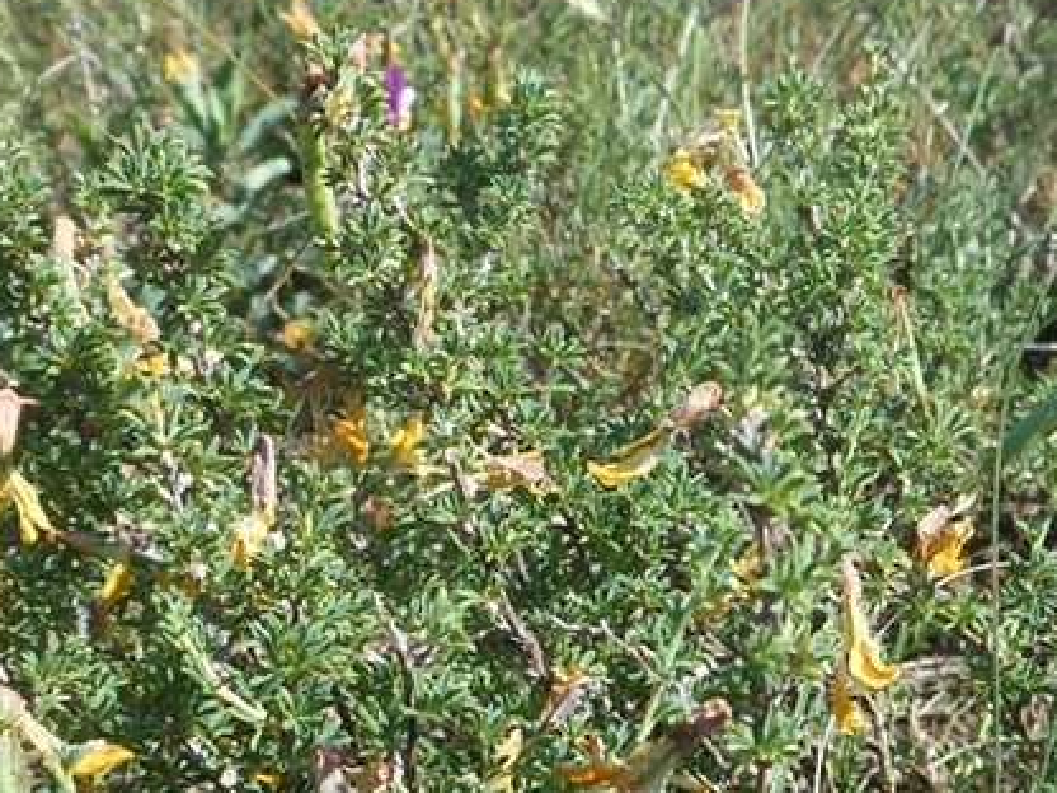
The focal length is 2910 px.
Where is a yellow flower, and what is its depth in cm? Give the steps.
Location: (857, 654)
Endpoints: (852, 555), (857, 730)
Size in pixels = sqrt((857 - 852)^2 + (730 - 555)^2) = 175 px
Actual size ≈ 2.4 cm
Distance = focal length * actual size / size in pixels = 2910 * 2.4 / 175 = 39.9 cm
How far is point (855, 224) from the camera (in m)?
0.446
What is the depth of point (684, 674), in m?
0.401
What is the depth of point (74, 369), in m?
0.442
